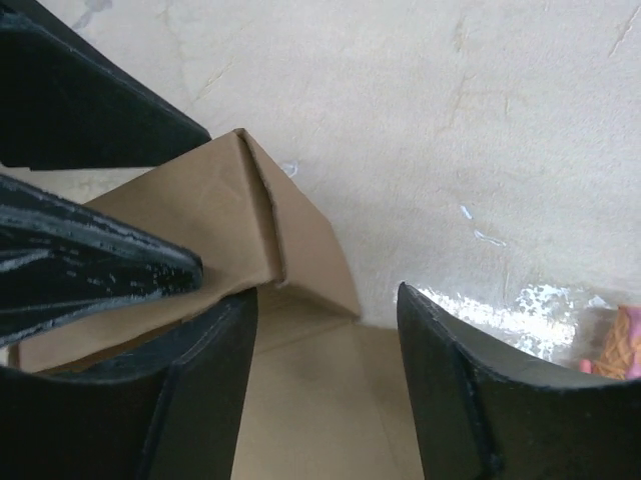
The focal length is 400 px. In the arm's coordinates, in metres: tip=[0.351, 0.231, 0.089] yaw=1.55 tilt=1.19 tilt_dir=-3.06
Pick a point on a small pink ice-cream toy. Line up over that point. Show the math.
Small pink ice-cream toy: pixel (619, 360)
Where the gripper would land: (324, 293)
Offset right in the image ≈ 0.112 m
Offset up in the image ≈ -0.025 m
Image right, in the arm's axes = (cos(yaw), sin(yaw)) = (cos(1.55), sin(1.55)) = (0.021, 1.000)
Image up, in the arm's axes = (-sin(yaw), cos(yaw)) = (-1.000, 0.021)
Move = offset right · image right + offset up · image up = 0.112 · (0.021, 1.000) + (-0.025) · (-1.000, 0.021) = (0.027, 0.111) m
New position = tip + move = (0.351, 0.231) + (0.027, 0.111) = (0.378, 0.342) m
Length of the move = √(0.027² + 0.111²) = 0.114 m
Lined up already (within 0.02 m)? 0.114 ≥ 0.02, so no
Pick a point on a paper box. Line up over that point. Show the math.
Paper box: pixel (328, 414)
Where the gripper would land: (324, 293)
Offset right in the image ≈ -0.019 m
Offset up in the image ≈ -0.050 m
Image right, in the arm's axes = (cos(yaw), sin(yaw)) = (cos(1.55), sin(1.55)) = (0.021, 1.000)
Image up, in the arm's axes = (-sin(yaw), cos(yaw)) = (-1.000, 0.021)
Move = offset right · image right + offset up · image up = -0.019 · (0.021, 1.000) + (-0.050) · (-1.000, 0.021) = (0.050, -0.020) m
New position = tip + move = (0.351, 0.231) + (0.050, -0.020) = (0.401, 0.211) m
Length of the move = √(0.050² + (-0.020)²) = 0.054 m
Lined up already (within 0.02 m)? 0.054 ≥ 0.02, so no
